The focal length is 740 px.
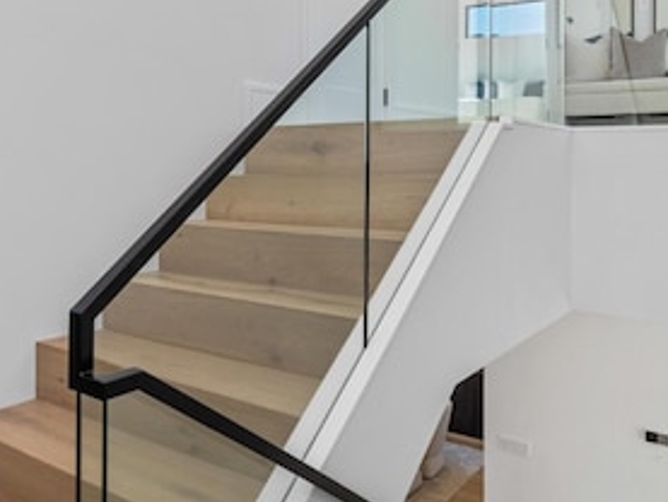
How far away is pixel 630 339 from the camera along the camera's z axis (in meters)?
5.63

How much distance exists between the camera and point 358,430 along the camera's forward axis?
198 centimetres

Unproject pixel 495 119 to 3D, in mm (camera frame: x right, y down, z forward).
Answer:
(594, -502, 2786)

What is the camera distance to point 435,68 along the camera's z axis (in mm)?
2454

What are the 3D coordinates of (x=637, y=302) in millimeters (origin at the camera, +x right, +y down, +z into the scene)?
(1327, 209, 3451)

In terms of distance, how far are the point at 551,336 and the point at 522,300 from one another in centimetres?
311

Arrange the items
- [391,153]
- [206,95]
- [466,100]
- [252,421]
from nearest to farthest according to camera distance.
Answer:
[252,421] → [391,153] → [466,100] → [206,95]

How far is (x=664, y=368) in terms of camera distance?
18.0 ft

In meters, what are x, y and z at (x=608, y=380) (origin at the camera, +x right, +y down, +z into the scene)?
(1.98, 0.91, 5.74)

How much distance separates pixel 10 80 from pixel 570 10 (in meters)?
2.53

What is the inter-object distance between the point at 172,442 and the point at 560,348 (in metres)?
4.95

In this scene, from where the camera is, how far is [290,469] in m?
1.69

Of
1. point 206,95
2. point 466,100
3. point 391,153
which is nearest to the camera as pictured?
point 391,153

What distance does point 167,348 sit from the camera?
1.63 m

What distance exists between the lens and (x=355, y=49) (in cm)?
198

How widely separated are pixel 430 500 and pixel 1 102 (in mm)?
6056

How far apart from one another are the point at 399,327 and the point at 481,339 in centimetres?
66

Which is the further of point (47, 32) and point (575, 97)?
point (575, 97)

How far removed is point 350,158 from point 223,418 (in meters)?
0.79

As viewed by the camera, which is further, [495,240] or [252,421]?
[495,240]

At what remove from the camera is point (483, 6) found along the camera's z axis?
286cm

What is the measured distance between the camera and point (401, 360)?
2153mm

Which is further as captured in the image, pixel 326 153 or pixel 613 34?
pixel 613 34
